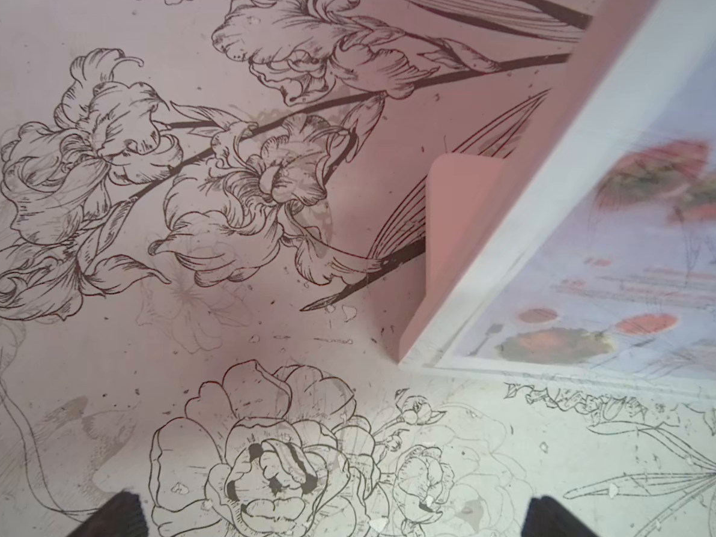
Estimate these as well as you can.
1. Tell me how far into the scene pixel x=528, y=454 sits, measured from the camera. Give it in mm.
Approximately 194 millimetres.
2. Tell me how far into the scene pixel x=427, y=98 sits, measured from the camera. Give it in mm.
Approximately 231 millimetres.
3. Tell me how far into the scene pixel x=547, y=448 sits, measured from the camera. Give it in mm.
Approximately 195 millimetres.
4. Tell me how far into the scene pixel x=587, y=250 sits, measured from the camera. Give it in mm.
Approximately 93 millimetres.
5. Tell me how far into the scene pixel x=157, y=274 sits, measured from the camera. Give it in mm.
Approximately 195 millimetres.
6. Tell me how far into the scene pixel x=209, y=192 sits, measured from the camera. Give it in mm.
Approximately 207 millimetres.
